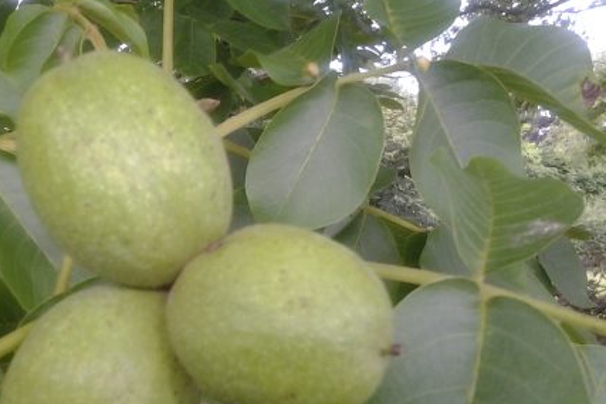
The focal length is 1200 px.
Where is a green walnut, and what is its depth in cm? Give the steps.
Position in the image: (122, 167)
Edge pixels: (57, 68), (185, 261)
Apparent size = sqrt((185 - 57)^2 + (261 - 68)^2) = 232 px
Actual size: about 4.9 cm
Distance from the camera = focal length * actual size / apparent size = 1200 * 4.9 / 232 = 25.3 cm
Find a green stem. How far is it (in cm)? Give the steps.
Position in the image: (294, 95)
Edge pixels: (216, 126), (406, 61)
Apparent size = sqrt((406 - 216)^2 + (126 - 61)^2) = 201 px
Actual size: about 5.2 cm
Distance from the camera = focal length * actual size / apparent size = 1200 * 5.2 / 201 = 31.0 cm
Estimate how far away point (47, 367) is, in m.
0.245
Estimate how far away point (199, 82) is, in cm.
44.7
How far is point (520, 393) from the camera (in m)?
0.255
